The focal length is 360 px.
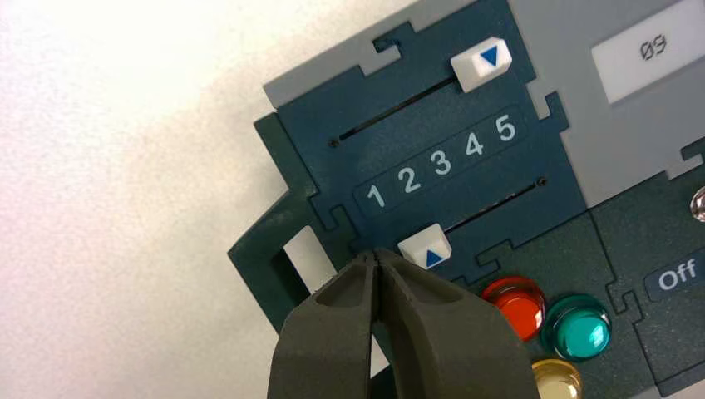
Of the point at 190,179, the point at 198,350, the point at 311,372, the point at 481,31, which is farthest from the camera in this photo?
the point at 198,350

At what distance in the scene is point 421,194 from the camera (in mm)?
152

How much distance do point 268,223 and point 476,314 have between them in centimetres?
9.5

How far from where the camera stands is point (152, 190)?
0.763ft

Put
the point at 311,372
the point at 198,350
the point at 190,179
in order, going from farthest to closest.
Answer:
the point at 198,350 → the point at 190,179 → the point at 311,372

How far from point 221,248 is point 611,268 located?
0.221m

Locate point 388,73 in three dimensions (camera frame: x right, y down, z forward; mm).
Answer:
(15, -51, 141)

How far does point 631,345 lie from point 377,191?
145 millimetres

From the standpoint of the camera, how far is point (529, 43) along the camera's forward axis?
143mm

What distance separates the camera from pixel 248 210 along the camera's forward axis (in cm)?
23.9

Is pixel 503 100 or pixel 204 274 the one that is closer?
pixel 503 100

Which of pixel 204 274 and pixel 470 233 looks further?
pixel 204 274

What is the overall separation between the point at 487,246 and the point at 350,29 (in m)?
0.153

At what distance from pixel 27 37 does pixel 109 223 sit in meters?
0.118

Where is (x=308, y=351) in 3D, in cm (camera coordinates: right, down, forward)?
(-0.9, 3.0, 7.1)

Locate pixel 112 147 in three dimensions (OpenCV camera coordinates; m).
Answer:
(-0.151, -0.035, 0.226)

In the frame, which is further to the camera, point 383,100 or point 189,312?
point 189,312

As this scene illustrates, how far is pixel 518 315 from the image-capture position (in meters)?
0.156

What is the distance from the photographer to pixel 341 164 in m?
0.147

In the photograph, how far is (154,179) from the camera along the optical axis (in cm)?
23.1

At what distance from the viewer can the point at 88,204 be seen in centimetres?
23.2

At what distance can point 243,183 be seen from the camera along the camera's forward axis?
0.235 m
